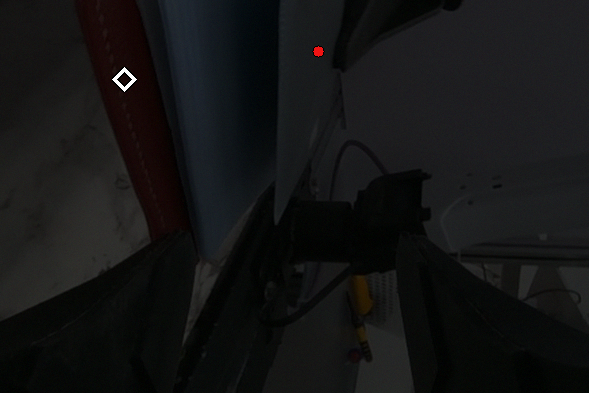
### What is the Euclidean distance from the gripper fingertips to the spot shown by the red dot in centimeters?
5.8

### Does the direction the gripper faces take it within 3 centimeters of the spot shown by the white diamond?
no

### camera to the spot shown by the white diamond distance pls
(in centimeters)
10.9

